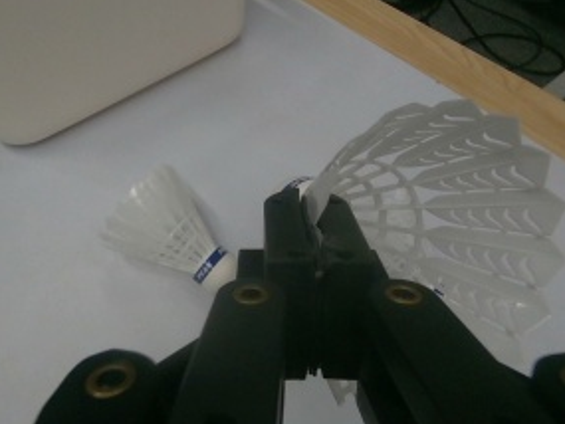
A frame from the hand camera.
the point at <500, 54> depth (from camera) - 1.505 m.
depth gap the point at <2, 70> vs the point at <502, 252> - 0.112 m.
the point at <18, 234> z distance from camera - 0.277 m.
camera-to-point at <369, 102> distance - 0.371 m.
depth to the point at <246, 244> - 0.286 m.
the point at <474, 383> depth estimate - 0.056 m.
